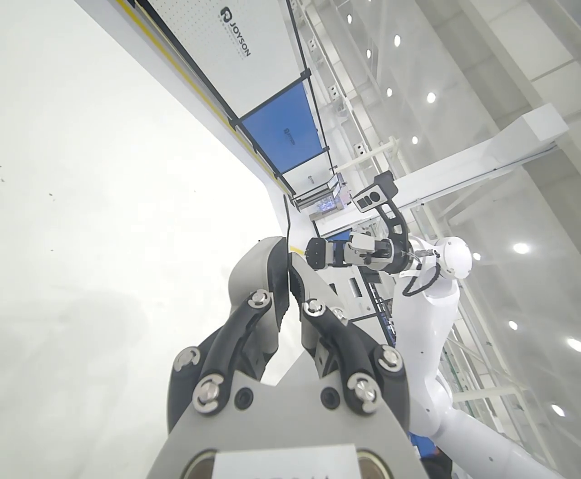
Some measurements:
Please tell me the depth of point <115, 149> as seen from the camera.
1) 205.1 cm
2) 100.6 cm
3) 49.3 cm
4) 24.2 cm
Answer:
4)
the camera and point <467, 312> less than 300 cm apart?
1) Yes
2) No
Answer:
2)
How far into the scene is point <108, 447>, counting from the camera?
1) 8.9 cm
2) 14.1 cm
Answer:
2)
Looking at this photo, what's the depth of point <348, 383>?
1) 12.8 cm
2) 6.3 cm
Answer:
2)
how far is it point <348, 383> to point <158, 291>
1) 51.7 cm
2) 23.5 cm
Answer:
2)
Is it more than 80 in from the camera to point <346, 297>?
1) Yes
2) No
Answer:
2)
